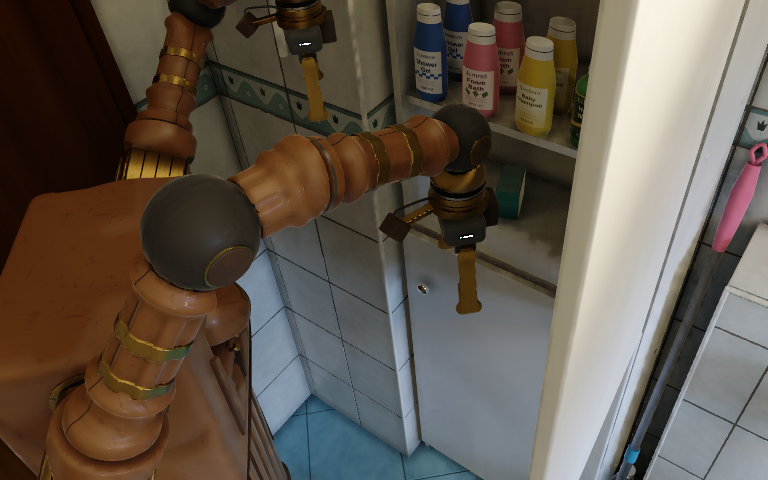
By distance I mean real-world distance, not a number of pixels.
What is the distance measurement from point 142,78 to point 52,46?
208 mm

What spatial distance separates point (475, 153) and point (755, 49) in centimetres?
55.8

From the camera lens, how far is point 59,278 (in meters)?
0.764

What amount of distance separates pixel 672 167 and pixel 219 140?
3.644ft

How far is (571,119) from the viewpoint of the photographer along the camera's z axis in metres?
1.037

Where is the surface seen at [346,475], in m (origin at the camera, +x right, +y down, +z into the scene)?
(-0.121, 0.762, 2.093)

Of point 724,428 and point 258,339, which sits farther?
point 258,339

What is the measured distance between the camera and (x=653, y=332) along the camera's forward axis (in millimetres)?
1321

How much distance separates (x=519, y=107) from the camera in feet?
3.481

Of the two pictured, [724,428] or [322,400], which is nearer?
[724,428]

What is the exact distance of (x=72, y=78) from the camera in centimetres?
113.7

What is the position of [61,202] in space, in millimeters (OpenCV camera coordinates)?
(-432, -50, 867)

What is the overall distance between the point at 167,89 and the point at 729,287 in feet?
3.261

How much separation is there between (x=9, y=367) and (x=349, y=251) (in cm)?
91.1

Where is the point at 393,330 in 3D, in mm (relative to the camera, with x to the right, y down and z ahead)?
(24, 229, 1638)

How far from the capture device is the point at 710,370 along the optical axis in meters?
1.265

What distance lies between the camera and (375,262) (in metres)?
1.484

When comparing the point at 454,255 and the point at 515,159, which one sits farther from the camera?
the point at 515,159

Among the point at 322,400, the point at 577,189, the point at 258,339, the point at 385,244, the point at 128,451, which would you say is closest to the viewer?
the point at 577,189

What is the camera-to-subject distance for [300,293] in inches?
72.69

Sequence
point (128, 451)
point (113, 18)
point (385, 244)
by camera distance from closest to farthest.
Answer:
point (128, 451) → point (113, 18) → point (385, 244)

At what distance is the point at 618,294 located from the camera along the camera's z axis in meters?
0.584

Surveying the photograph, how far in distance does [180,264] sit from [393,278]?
1069 millimetres
